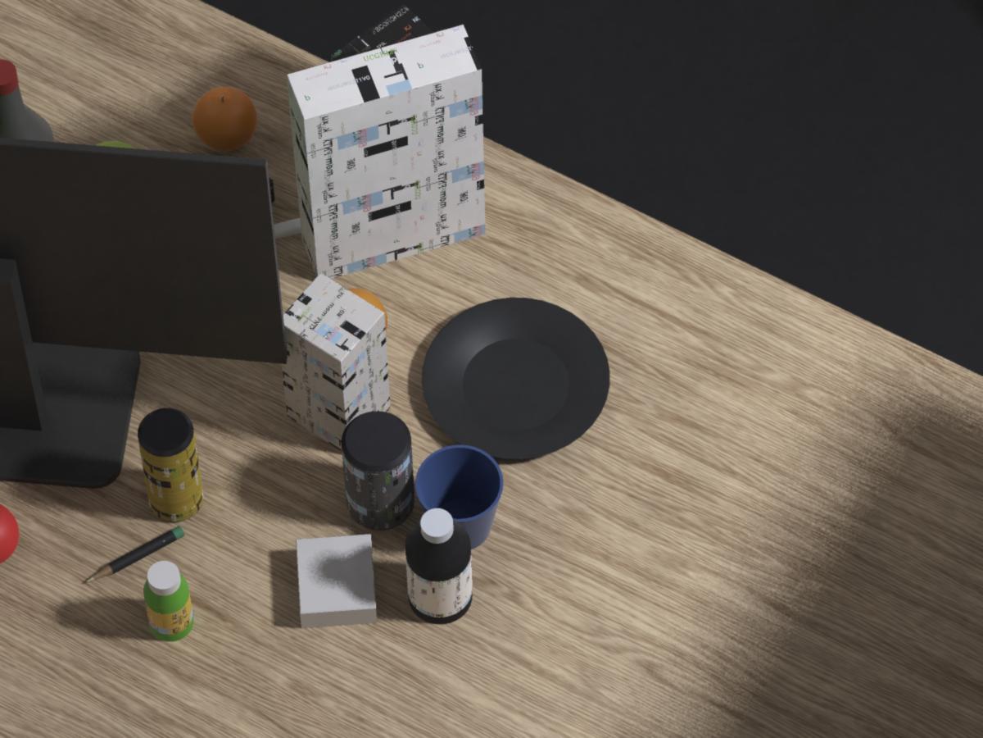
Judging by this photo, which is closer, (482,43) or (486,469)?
(486,469)

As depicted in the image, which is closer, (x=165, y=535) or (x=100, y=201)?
(x=100, y=201)

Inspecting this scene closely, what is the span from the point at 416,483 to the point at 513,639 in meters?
0.174

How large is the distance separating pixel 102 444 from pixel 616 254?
0.550 m

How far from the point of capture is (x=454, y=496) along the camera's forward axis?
393.7 cm

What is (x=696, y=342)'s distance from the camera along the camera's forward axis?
4034 mm

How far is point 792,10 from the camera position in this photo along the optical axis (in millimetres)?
5263

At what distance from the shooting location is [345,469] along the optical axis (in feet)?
12.674

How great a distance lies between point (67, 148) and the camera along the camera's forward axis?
3.597 metres

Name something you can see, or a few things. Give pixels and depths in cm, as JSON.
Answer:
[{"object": "bottle", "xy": [439, 568], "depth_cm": 378.7}, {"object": "plate", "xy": [515, 377], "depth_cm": 401.1}]

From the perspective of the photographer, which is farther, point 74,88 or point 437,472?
point 74,88

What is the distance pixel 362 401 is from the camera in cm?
392.4

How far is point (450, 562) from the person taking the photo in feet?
12.423

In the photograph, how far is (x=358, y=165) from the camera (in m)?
3.923

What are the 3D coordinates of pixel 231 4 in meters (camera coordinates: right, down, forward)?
(-0.336, -0.471, 5.278)

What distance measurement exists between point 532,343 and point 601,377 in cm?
8.3

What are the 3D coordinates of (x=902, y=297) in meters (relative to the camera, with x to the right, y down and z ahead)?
(0.507, -0.088, 5.036)

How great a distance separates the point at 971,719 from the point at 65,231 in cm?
95.6
